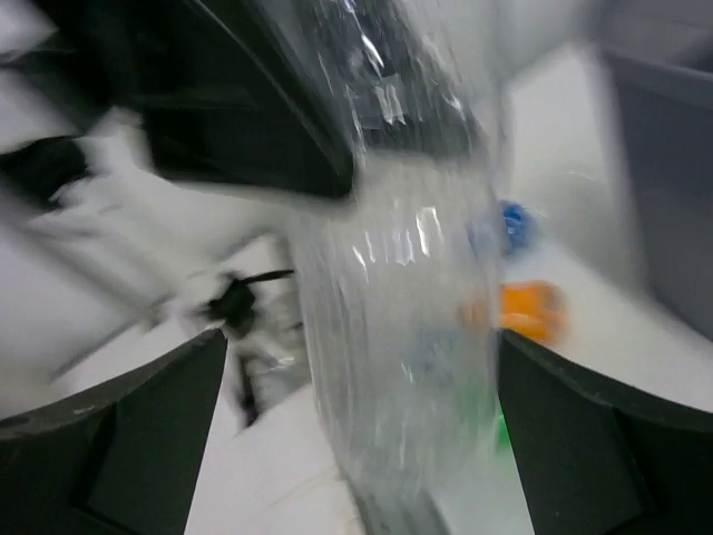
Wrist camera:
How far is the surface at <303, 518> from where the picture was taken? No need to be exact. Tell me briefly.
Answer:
In camera coordinates, the surface at <303, 518> has a depth of 49 centimetres.
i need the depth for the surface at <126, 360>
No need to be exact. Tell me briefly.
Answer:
Along the camera's viewing axis, the surface at <126, 360> is 87 centimetres out.
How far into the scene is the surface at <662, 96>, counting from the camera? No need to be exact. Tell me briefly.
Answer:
From the lens, the surface at <662, 96> is about 26 centimetres away.
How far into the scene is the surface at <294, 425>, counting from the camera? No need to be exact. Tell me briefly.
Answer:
From the viewpoint of this photo, the surface at <294, 425> is 57 centimetres away.
